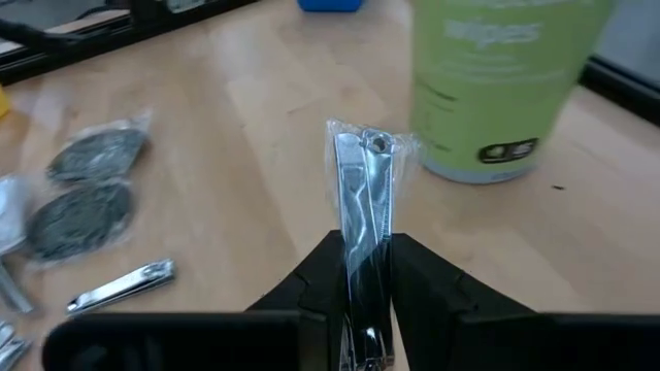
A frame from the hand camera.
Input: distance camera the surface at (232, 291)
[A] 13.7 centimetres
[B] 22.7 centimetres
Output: B
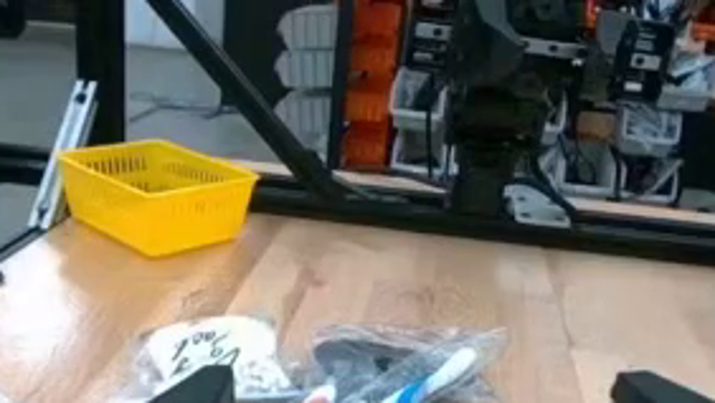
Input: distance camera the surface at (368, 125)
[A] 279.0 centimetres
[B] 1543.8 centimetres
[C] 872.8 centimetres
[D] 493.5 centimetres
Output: A
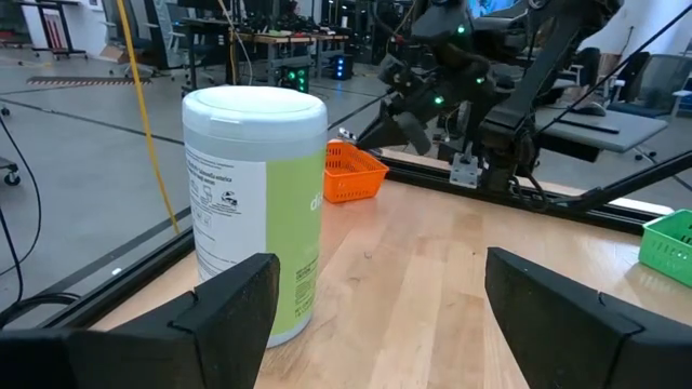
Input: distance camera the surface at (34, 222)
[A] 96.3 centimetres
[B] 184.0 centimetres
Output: B
